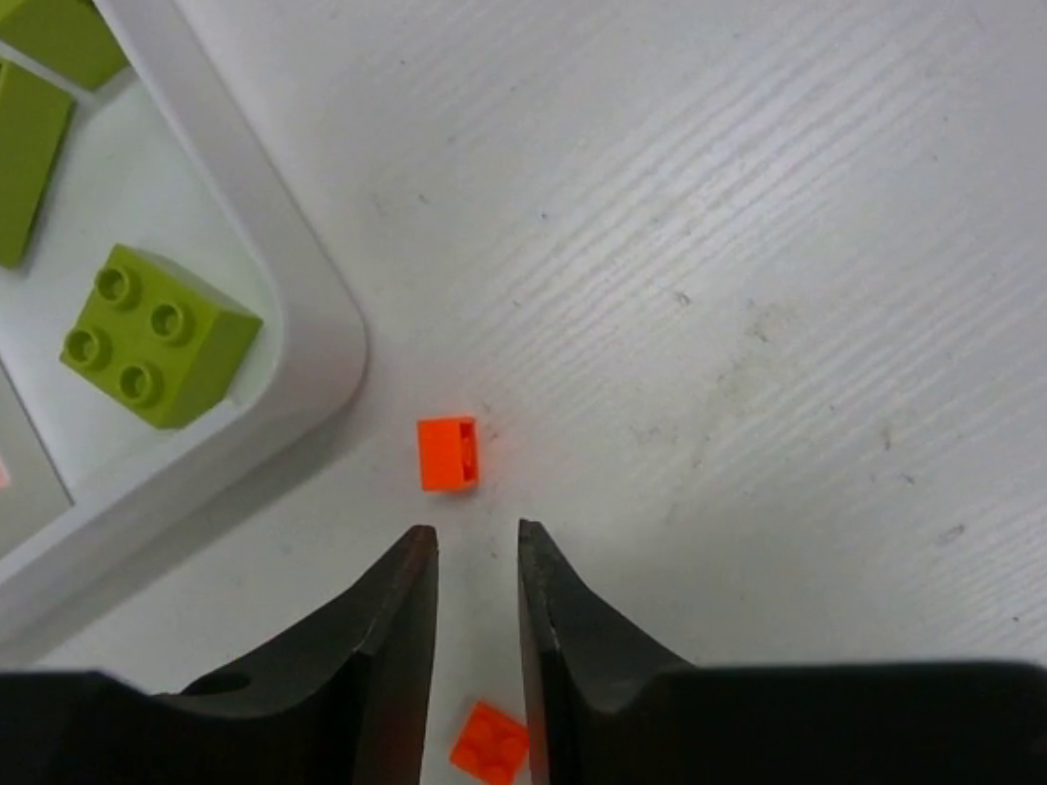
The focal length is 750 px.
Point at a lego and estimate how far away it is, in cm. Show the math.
Location: (157, 339)
Edges: (88, 299), (228, 384)
Size in the image = √((228 - 88)² + (384 - 299)²) = 164 px
Real size ≈ 3.6 cm
Distance = focal length × real size / size in the image = 750 × 3.6 / 164 = 16.5 cm
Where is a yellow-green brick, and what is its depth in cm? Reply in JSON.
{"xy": [53, 25], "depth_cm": 16.7}
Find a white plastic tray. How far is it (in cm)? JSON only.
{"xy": [166, 174], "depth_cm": 18.6}
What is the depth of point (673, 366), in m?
0.17
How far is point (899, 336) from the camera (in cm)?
15.6
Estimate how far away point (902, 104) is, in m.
0.15
